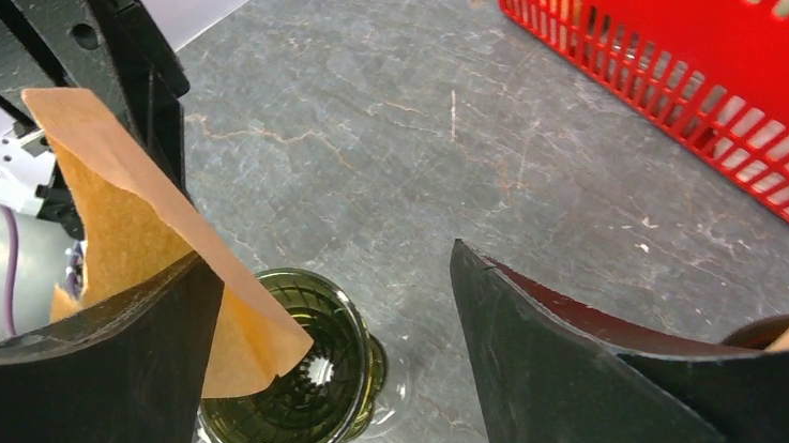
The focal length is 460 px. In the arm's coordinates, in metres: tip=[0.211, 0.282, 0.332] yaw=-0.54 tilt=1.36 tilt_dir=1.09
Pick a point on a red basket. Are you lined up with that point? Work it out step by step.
Red basket: at (667, 14)
Spot straight below the gripper: (428, 367)
Gap right in the image ≈ 0.215 m
Gap up in the image ≈ 0.225 m
Image right, in the arm's axes = (cos(yaw), sin(yaw)) = (cos(-0.54), sin(-0.54)) = (0.858, -0.514)
Image up, in the arm's axes = (-sin(yaw), cos(yaw)) = (0.514, 0.858)
Move = gap right * image right + gap up * image up = 0.215 * (0.858, -0.514) + 0.225 * (0.514, 0.858) = (0.300, 0.083) m
Goal = tip + move = (0.211, 0.282) + (0.300, 0.083) = (0.511, 0.365) m
Length of the move = sqrt(0.300^2 + 0.083^2) = 0.311 m
Lined up (within 0.02 m)? 0.311 >= 0.02, so no
